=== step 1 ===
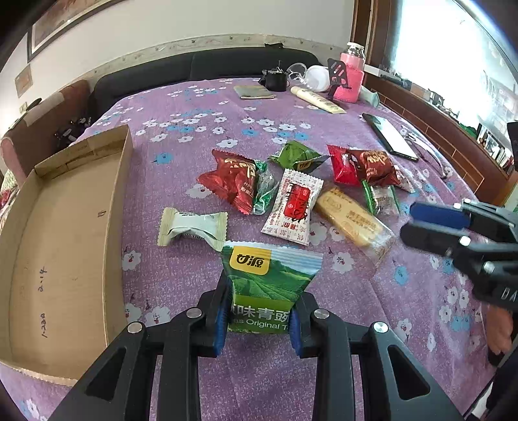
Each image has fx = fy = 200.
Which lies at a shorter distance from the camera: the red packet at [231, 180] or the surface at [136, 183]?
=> The red packet at [231, 180]
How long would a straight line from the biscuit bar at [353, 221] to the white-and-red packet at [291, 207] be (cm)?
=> 5.8 centimeters
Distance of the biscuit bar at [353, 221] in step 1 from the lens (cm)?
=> 16.1 centimeters
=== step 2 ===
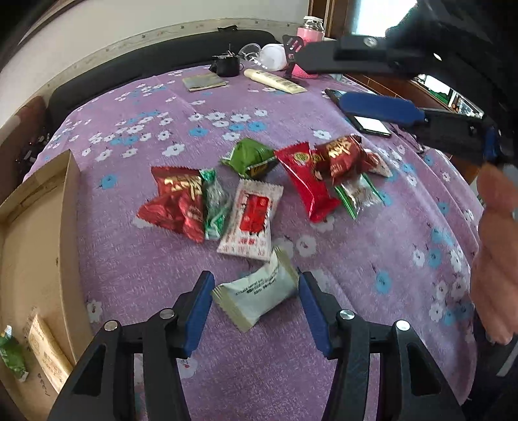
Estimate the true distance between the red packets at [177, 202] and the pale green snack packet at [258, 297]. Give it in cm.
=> 8.5 centimeters
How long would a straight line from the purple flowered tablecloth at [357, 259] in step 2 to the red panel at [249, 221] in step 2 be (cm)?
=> 9.0 centimeters
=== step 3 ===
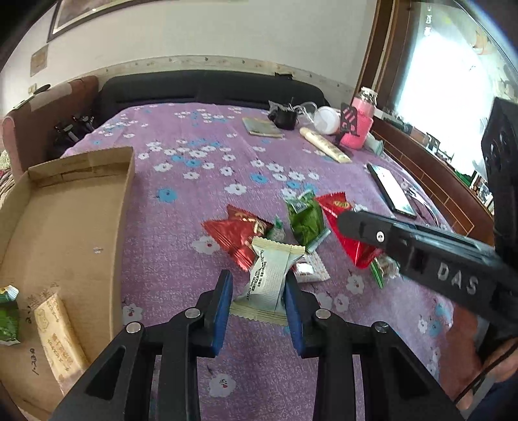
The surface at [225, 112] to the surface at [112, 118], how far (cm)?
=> 33.6 centimeters
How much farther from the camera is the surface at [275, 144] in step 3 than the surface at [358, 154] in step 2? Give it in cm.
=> 23.0 centimeters
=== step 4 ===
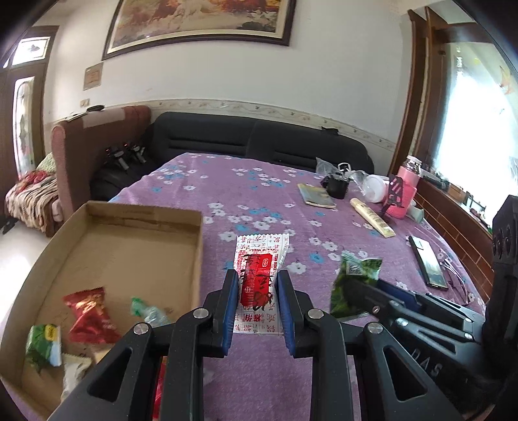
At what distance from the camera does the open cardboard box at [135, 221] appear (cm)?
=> 26.1 centimeters
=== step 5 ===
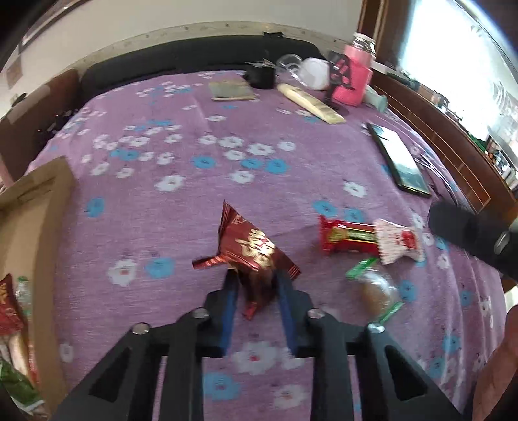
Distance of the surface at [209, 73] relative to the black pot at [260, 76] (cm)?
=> 17.2 centimeters
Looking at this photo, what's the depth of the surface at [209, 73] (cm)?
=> 40.5 centimeters
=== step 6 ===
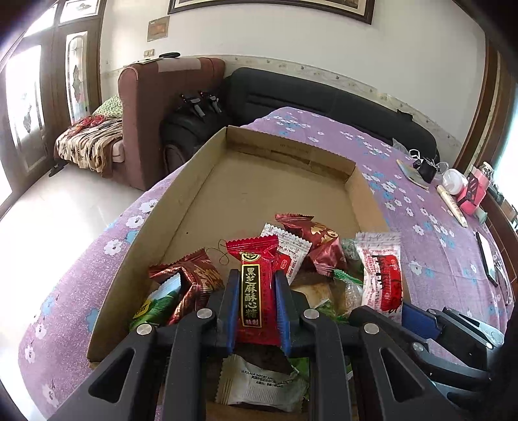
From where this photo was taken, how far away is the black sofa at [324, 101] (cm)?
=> 118.8 centimeters
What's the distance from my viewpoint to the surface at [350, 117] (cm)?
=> 118.3 centimeters
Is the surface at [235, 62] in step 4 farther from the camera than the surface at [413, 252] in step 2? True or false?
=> True
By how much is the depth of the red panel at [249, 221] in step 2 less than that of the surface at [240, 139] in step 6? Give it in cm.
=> 12.0 centimeters
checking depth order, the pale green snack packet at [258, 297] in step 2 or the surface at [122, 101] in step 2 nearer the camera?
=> The pale green snack packet at [258, 297] in step 2
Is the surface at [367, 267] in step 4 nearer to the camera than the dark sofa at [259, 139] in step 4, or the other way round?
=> The surface at [367, 267] in step 4
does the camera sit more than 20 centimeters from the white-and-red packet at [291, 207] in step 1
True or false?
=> False
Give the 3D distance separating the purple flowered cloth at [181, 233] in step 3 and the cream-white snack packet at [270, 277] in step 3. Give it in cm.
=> 11.2 centimeters
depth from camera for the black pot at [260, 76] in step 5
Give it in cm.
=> 33.7 centimeters
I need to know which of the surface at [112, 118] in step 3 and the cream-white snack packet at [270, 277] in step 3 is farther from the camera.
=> The surface at [112, 118] in step 3
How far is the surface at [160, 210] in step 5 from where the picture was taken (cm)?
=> 15.9 centimeters
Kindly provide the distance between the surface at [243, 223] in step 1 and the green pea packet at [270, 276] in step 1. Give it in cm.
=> 8.0 centimeters
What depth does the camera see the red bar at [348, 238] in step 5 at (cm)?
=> 14.0 centimeters
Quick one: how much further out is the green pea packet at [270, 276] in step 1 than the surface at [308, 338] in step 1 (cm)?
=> 2.3 centimeters
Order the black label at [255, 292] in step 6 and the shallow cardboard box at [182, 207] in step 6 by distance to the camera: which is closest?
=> The black label
